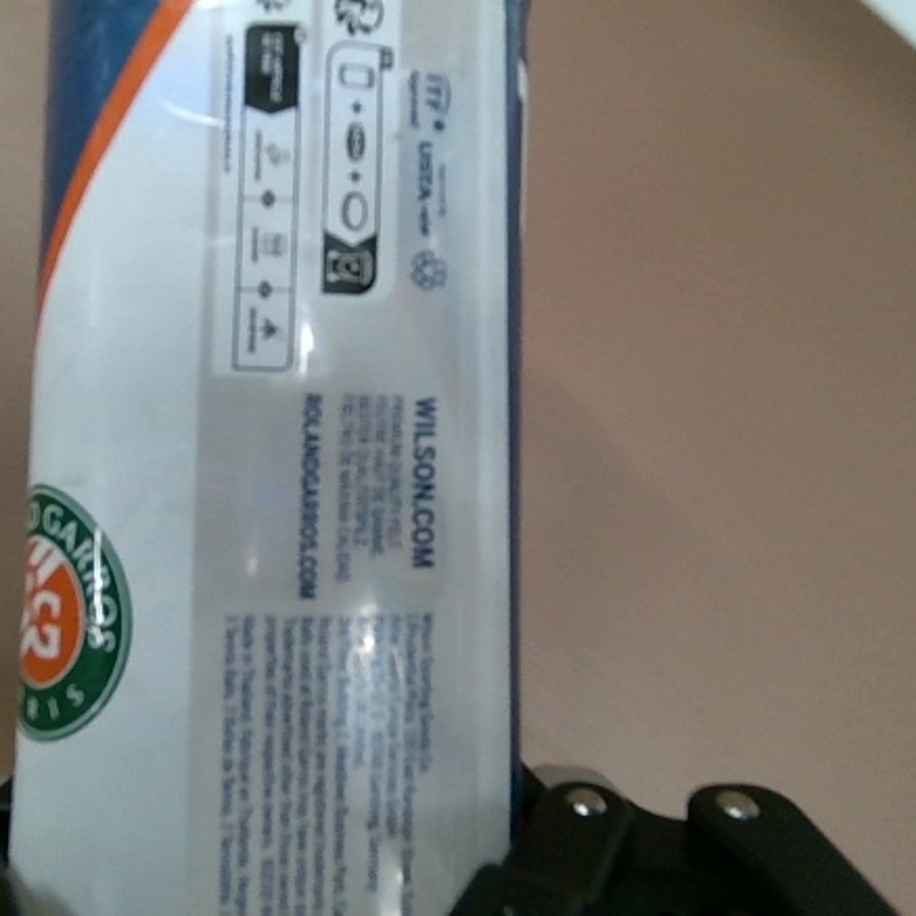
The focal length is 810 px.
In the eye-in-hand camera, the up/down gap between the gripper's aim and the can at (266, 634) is 43 mm up.
